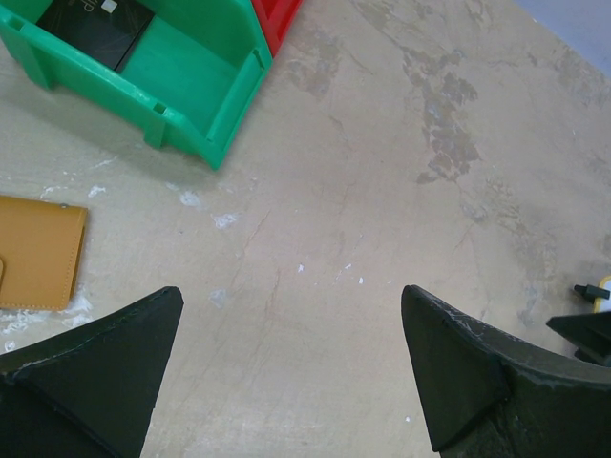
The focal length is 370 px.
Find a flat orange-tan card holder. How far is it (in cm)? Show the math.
Location: (32, 253)
Endpoints: (38, 310), (44, 202)
Size in pixels = sqrt((44 - 38)**2 + (310 - 202)**2) = 108 px
Actual size ~ 7.9 cm
Depth = focal length * actual size / size in pixels = 370 * 7.9 / 108 = 27.1 cm
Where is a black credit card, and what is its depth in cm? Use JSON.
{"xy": [95, 27], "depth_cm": 30.2}
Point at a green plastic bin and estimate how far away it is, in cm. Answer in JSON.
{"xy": [237, 101], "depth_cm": 31.3}
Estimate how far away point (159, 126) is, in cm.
26.7
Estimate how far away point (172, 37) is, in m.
0.333
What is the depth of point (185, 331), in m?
0.319
